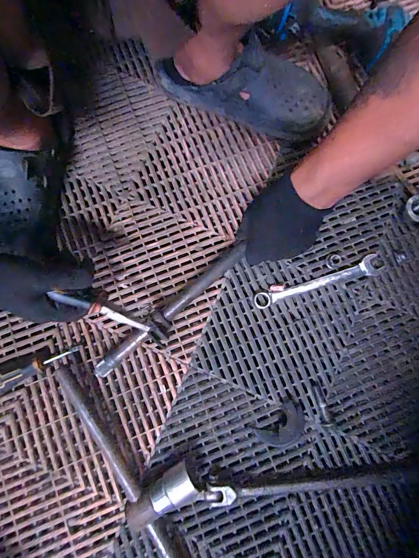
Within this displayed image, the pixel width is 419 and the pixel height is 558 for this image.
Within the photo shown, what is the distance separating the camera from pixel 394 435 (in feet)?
1.408

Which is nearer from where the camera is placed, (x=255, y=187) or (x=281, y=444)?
(x=281, y=444)

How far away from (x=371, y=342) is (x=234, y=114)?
0.414 meters

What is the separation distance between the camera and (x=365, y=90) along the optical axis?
0.225 meters

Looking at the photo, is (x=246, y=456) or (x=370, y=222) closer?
(x=246, y=456)

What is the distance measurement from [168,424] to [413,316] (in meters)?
0.398

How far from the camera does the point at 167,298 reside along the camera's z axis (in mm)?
454

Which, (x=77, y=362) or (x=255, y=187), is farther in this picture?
(x=255, y=187)

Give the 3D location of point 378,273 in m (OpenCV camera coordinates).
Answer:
(0.261, -0.009, 0.457)

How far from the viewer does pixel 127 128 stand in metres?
0.500

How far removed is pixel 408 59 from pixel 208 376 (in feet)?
1.298

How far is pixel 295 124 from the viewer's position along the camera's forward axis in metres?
0.443

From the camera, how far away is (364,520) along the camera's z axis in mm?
406

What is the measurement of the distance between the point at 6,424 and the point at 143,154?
453mm

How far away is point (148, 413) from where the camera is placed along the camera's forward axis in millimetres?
422

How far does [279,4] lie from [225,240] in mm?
285

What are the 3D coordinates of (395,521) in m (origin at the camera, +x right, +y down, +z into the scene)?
(0.252, 0.329, 0.402)

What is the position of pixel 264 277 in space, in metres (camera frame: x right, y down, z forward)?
(0.085, -0.003, 0.461)

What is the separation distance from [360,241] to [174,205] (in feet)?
0.987

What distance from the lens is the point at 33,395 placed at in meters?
0.420

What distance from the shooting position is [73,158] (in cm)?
49.1
